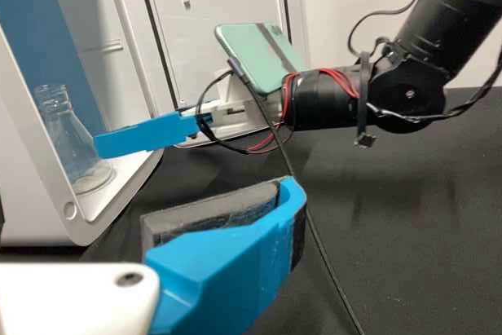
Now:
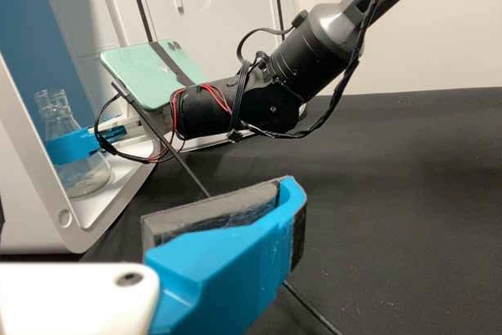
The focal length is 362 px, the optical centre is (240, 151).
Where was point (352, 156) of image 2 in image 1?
[357, 153]
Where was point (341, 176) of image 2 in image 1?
[346, 173]
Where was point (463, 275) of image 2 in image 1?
[470, 272]
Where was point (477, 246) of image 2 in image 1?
[485, 244]
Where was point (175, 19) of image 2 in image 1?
[181, 14]
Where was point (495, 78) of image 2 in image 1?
out of view
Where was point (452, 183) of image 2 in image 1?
[459, 181]
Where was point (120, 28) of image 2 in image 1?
[126, 22]
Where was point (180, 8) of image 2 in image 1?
[186, 3]
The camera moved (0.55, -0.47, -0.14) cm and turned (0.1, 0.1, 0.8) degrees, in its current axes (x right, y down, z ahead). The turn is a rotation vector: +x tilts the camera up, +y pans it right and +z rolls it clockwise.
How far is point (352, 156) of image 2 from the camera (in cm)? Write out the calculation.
In image 1: (357, 153)
Lens distortion: small
Without the rotation = (357, 153) rotated by (-0.1, -0.1, -0.8) degrees = (356, 152)
Shift in x = 356 - 352 = 4 px, too small to triangulate
Estimated depth ~ 51.0 cm
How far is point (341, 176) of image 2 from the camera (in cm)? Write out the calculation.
In image 1: (346, 173)
Lens distortion: small
Without the rotation = (346, 173) rotated by (-0.1, -0.1, -0.8) degrees = (346, 172)
Shift in x = 346 - 341 = 5 px, too small to triangulate
Estimated depth ~ 46.8 cm
